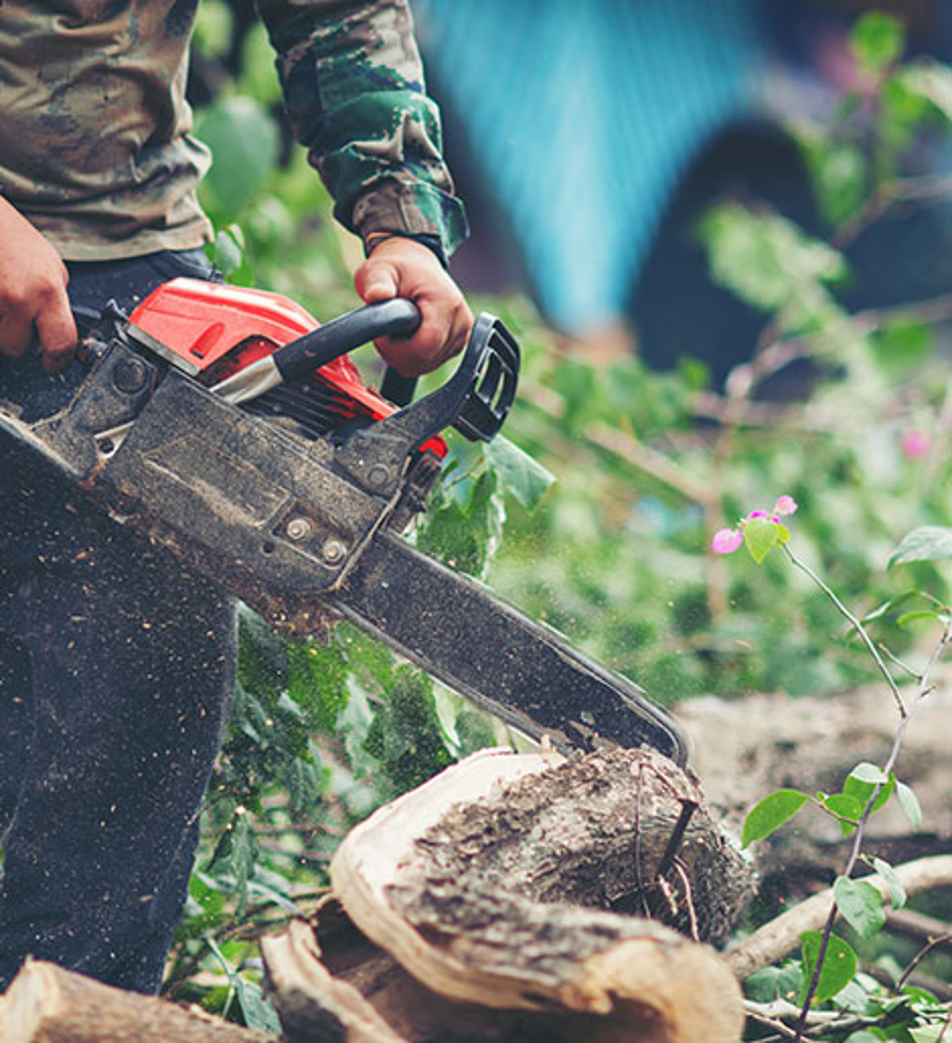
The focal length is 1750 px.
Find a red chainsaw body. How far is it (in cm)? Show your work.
Pixel: (248, 339)
Edges: (146, 298), (442, 440)
Size in pixels = √((442 − 146)² + (440 − 298)²) = 328 px
True size ≈ 27.6 cm
Depth = focal length × true size ÷ size in pixels = 1750 × 27.6 ÷ 328 = 147.3 cm
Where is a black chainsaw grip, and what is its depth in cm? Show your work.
Pixel: (345, 337)
Edges: (276, 365), (416, 306)
Size in pixels = √((416 − 276)² + (365 − 306)²) = 152 px
True size ≈ 12.5 cm
Depth = focal length × true size ÷ size in pixels = 1750 × 12.5 ÷ 152 = 143.9 cm
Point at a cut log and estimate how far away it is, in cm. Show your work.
Pixel: (527, 912)
Edges: (264, 948), (750, 879)
Size in pixels = √((750 − 264)² + (948 − 879)²) = 491 px
True size ≈ 34.6 cm
Depth = focal length × true size ÷ size in pixels = 1750 × 34.6 ÷ 491 = 123.3 cm
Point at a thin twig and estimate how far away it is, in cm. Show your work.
Pixel: (855, 624)
Edges: (786, 543), (906, 715)
Size in pixels = √((906 − 786)² + (715 − 543)²) = 210 px
True size ≈ 18.9 cm
Depth = focal length × true size ÷ size in pixels = 1750 × 18.9 ÷ 210 = 157.5 cm
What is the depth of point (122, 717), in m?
1.52
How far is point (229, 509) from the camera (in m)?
1.45
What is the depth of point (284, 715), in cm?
176.2
